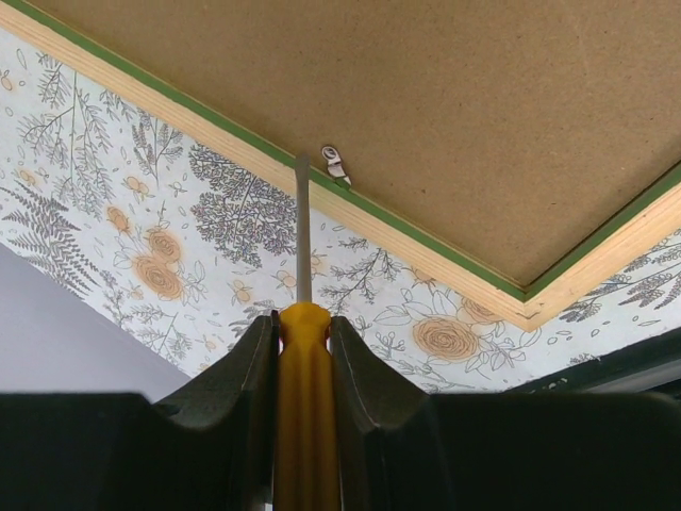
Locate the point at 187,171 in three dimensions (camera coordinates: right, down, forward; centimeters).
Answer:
(-9.1, -5.0, 26.9)

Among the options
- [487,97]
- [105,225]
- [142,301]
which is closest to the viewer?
[487,97]

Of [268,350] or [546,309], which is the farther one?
[546,309]

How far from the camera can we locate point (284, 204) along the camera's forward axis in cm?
26.0

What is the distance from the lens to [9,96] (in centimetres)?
28.0

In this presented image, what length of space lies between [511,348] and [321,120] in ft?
0.559

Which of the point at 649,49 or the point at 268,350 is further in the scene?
the point at 649,49

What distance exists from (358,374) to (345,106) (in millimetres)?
139

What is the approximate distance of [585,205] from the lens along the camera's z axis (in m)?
0.190

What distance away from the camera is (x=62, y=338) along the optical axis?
449 millimetres

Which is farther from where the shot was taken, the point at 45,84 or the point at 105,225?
the point at 105,225

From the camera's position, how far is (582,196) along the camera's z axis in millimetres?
188

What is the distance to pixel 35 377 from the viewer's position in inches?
16.48

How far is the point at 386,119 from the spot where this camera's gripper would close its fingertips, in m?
0.095

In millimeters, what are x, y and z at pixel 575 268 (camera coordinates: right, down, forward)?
(100, 6, 201)

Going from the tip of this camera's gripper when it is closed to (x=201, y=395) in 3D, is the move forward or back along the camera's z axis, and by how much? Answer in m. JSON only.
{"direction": "back", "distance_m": 0.071}

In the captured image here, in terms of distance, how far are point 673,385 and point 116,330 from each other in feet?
1.496

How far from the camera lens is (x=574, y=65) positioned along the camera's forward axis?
0.526 ft

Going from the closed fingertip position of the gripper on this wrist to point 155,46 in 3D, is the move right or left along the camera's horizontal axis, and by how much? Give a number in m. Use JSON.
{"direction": "left", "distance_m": 0.076}

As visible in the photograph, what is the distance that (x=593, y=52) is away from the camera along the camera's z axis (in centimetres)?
15.6

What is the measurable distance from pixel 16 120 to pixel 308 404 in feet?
1.009

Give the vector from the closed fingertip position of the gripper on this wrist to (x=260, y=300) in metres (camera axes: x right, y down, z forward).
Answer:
(-0.047, 0.012, 0.177)

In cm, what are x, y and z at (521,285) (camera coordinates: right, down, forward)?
(8.7, 1.5, 22.6)

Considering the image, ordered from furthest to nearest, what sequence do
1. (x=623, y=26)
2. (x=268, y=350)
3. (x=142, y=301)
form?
(x=142, y=301), (x=623, y=26), (x=268, y=350)

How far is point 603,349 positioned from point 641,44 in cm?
15.8

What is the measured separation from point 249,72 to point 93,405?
195 millimetres

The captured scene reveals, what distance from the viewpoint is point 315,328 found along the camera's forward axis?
0.411 feet
